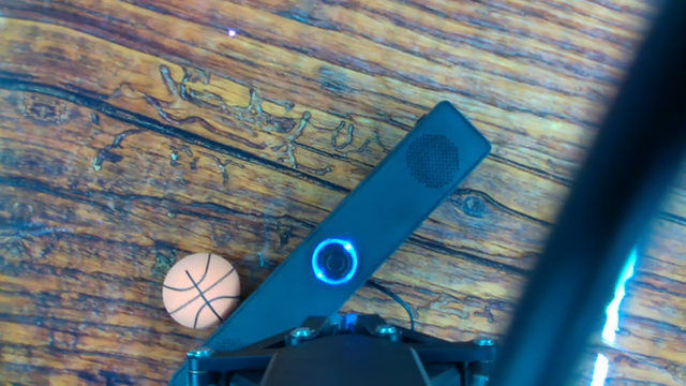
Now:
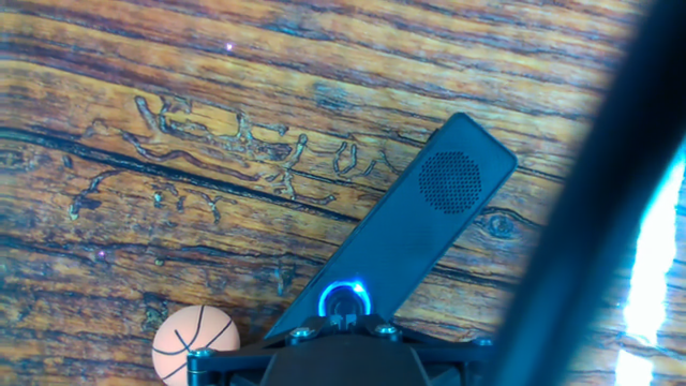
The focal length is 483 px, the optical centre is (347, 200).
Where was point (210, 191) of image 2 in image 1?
[221, 155]
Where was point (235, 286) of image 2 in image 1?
[237, 241]
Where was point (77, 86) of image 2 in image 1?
[108, 52]
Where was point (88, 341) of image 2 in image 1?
[102, 280]
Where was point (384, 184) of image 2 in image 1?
[375, 161]
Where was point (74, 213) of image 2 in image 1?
[97, 165]
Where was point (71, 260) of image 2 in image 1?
[92, 206]
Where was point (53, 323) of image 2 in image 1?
[71, 262]
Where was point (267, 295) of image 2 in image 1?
[265, 251]
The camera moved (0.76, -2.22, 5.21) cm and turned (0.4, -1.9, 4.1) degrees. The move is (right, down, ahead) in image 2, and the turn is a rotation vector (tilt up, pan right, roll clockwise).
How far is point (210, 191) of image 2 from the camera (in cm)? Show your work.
Same point in image 1: (221, 155)
Lens distortion: small
Without the rotation = (221, 155) rotated by (-0.4, 1.9, -4.1) degrees = (235, 167)
Parallax in x = 235 − 210 = 25 px
Pixels from centre = 235 − 347 = -112 px
Depth = (focal length × move right − pixels from centre × move ahead) ÷ parallax = (483 × 0.76 − (-112) × 5.21) ÷ 25 = (367.08 − (-583.52)) ÷ 25 = 950.6 ÷ 25 = 38.0 cm
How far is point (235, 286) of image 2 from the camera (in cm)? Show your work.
Same point in image 1: (237, 241)
Lens distortion: small
Without the rotation = (237, 241) rotated by (-0.4, 1.9, -4.1) degrees = (257, 251)
Parallax in y = 251 − 286 = -35 px
Pixels from centre = 251 − 200 = 51 px
Depth = (focal length × move down − pixels from centre × move ahead) ÷ parallax = (483 × (-2.22) − 51 × 5.21) ÷ (-35) = (-1072.26 − 265.71) ÷ (-35) = -1337.97 ÷ (-35) = 38.2 cm
